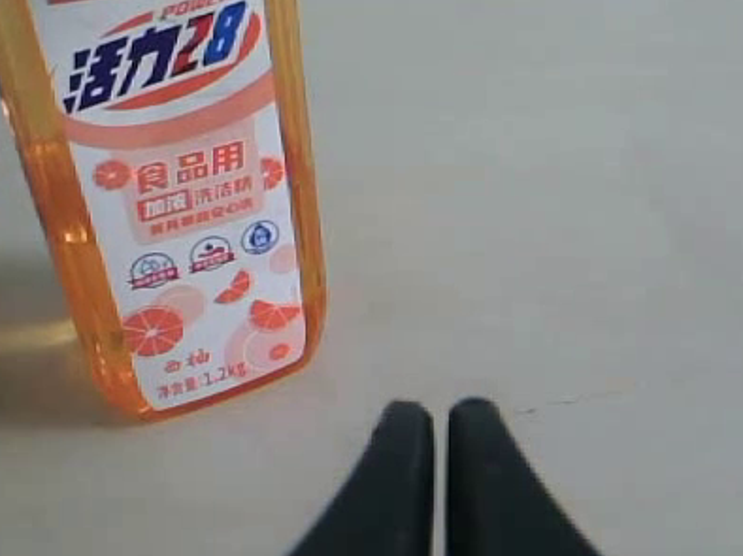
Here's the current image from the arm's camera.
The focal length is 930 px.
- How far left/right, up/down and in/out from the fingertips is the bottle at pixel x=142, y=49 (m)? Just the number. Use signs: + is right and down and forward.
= (-0.085, -0.025, 0.164)
